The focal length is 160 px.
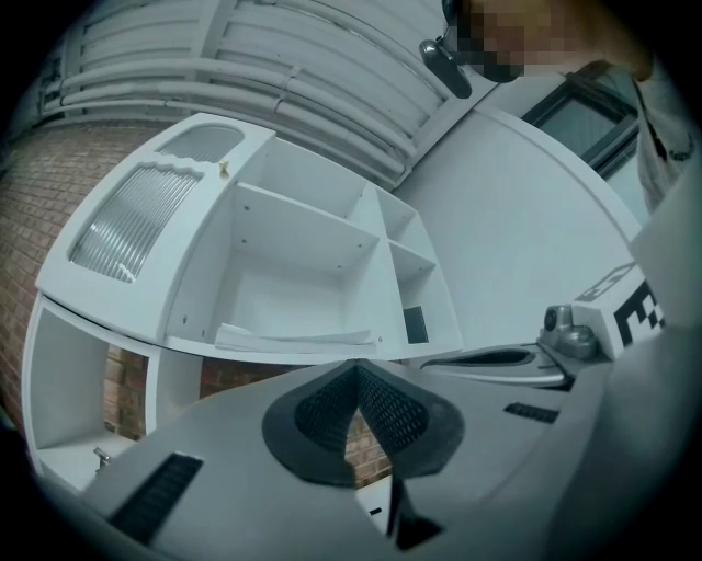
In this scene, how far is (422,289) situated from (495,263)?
442 millimetres

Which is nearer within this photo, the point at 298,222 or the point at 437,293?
the point at 298,222

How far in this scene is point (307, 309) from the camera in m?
0.501

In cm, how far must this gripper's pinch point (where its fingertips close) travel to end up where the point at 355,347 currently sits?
16.9

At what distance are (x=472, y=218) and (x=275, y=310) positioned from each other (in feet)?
3.495

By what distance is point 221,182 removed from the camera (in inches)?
9.21

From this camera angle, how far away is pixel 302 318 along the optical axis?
480 mm

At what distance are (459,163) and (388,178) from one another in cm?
52.9

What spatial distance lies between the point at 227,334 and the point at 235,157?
1.233 ft

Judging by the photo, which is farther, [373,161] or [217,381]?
[373,161]

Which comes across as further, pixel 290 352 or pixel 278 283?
pixel 278 283

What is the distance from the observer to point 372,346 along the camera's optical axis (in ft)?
0.943

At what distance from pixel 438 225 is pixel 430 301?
670 millimetres

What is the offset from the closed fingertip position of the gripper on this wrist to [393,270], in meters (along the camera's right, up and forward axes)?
(0.098, 0.077, 0.312)

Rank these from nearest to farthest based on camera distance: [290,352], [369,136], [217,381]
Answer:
[290,352]
[217,381]
[369,136]

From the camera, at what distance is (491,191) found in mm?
697

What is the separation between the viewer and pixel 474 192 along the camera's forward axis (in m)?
0.792

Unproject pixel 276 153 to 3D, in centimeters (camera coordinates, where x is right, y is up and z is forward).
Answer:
(-26.2, 43.6, 46.5)

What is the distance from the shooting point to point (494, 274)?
659mm

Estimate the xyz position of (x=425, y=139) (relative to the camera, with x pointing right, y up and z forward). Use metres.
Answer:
(0.574, 1.107, 1.018)

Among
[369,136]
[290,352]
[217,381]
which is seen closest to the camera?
[290,352]

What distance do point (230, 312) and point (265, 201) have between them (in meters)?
0.295

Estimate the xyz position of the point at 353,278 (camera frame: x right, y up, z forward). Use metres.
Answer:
(0.004, 0.001, 0.539)

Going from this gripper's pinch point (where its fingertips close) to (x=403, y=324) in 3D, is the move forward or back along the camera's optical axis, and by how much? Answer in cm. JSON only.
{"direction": "forward", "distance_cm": 24.3}

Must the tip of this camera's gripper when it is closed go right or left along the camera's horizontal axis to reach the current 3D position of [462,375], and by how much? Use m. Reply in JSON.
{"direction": "right", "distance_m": 0.064}

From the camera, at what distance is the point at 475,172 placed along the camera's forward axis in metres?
0.787

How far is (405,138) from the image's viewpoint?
3.508ft
